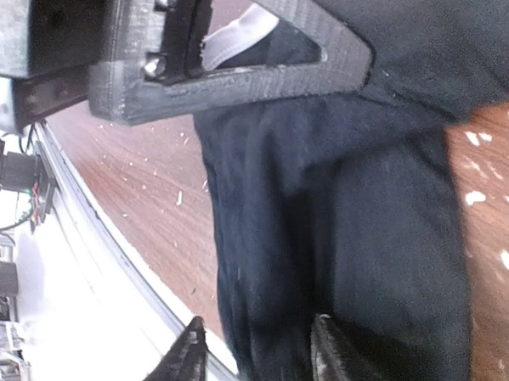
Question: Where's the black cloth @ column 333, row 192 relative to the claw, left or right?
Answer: It's right for the black cloth @ column 333, row 192.

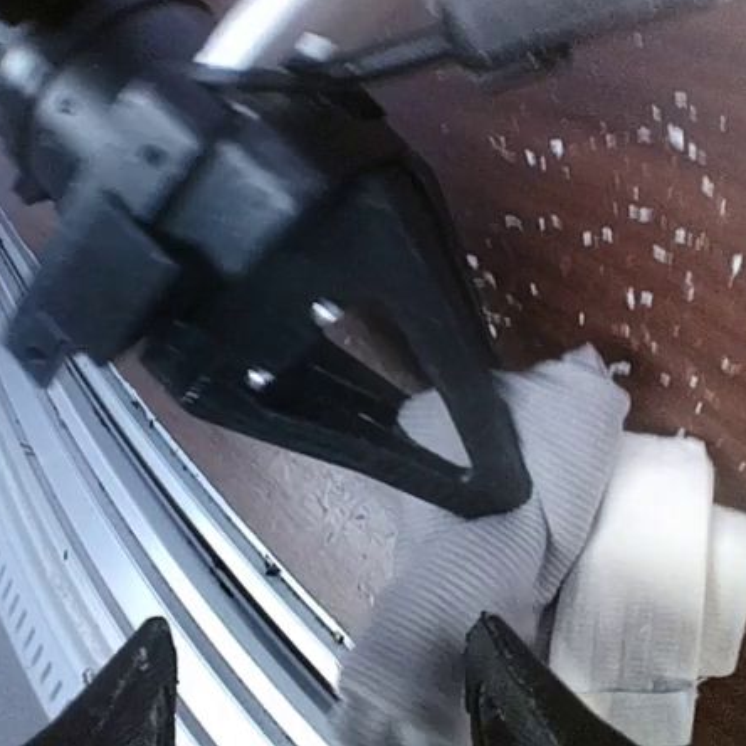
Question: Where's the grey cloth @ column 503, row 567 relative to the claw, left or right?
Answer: It's right for the grey cloth @ column 503, row 567.

